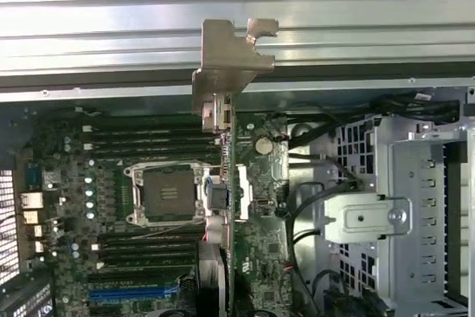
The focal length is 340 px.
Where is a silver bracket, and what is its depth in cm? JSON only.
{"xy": [359, 217], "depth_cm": 33.3}
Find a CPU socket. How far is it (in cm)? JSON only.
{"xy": [169, 196], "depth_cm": 40.0}
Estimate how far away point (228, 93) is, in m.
0.14
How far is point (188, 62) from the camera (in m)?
0.41
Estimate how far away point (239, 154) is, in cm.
40.3
